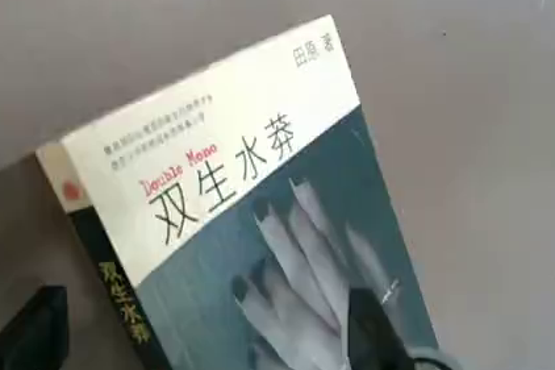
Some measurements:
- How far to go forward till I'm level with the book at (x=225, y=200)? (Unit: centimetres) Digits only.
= 3.6
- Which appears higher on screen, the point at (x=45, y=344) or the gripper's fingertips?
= the gripper's fingertips
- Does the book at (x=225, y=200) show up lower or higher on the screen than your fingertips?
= higher
